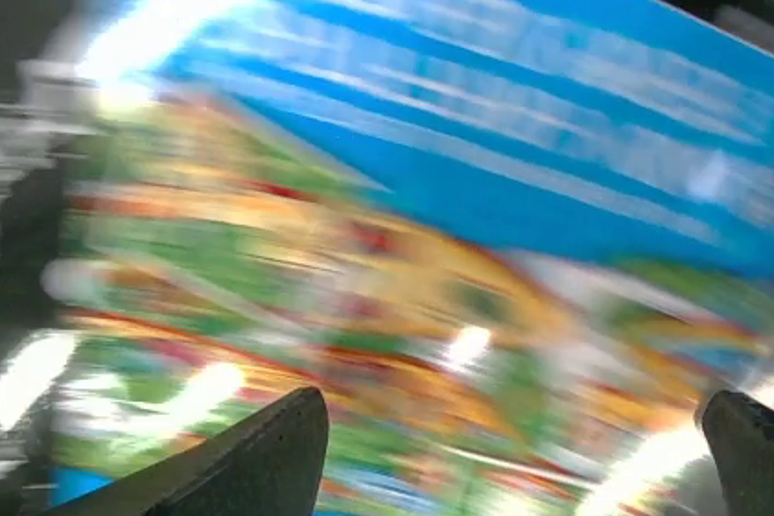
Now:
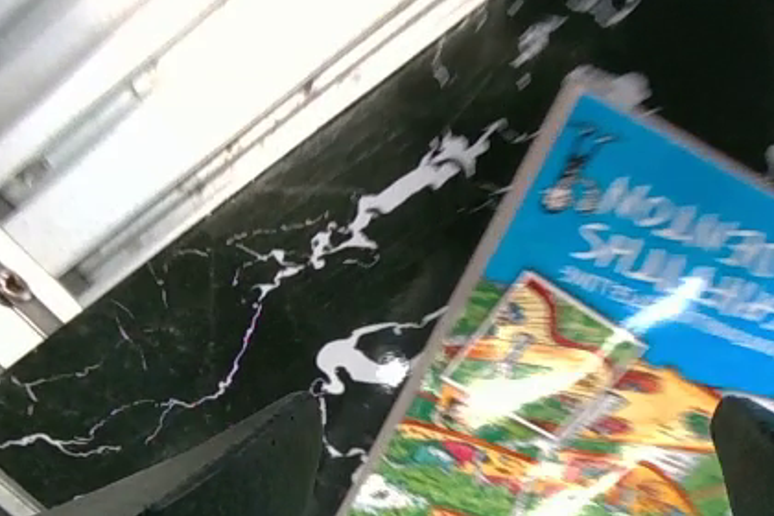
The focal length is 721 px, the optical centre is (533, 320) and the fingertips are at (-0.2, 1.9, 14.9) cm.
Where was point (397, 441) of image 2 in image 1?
[81, 340]
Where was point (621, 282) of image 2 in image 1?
[324, 91]
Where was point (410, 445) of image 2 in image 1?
[100, 345]
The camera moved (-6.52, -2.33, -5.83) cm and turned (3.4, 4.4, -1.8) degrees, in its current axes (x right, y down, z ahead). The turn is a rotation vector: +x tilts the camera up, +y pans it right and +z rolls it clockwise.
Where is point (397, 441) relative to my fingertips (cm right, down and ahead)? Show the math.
Same point in image 1: (81, 340)
Lens distortion: small
With the camera's turn undone = (81, 340) rotated by (-3.4, -4.4, 1.8) degrees = (-3, 369)
Shift in x = -3 - 397 = -400 px
Pixels from centre = -3 - 533 = -536 px
Depth = (focal length · move right - pixels from centre · move ahead) / shift = (721 · (-6.52) - (-536) · (-5.83)) / (-400) = (-4700.92 - 3124.88) / (-400) = -7825.8 / (-400) = 19.6 cm
Right of the camera = (x - centre x) · depth / focal length = (397 - 533) · 19.6 / 721 = -3.7 cm
Down from the camera = (y - centre y) · depth / focal length = (441 - 320) · 19.6 / 721 = 3.3 cm
Offset = (right, down, depth) - fingertips = (-3.7, 3.3, 19.6) - (-0.2, 1.9, 14.9) = (-3.5, 1.4, 4.7) cm
Would the fingertips close on that exact spot? no
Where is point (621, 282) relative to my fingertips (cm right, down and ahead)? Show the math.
Same point in image 1: (324, 91)
Lens distortion: small
With the camera's turn undone = (324, 91) rotated by (-3.4, -4.4, 1.8) degrees = (273, 125)
Shift in x = 273 - 621 = -348 px
Pixels from centre = 273 - 533 = -260 px
Depth = (focal length · move right - pixels from centre · move ahead) / shift = (721 · (-6.52) - (-260) · (-5.83)) / (-348) = (-4700.92 - 1515.8) / (-348) = -6216.72 / (-348) = 17.9 cm
Right of the camera = (x - centre x) · depth / focal length = (621 - 533) · 17.9 / 721 = 2.2 cm
Down from the camera = (y - centre y) · depth / focal length = (282 - 320) · 17.9 / 721 = -0.9 cm
Offset = (right, down, depth) - fingertips = (2.2, -0.9, 17.9) - (-0.2, 1.9, 14.9) = (2.4, -2.8, 3.0) cm
Would the fingertips close on that exact spot? no
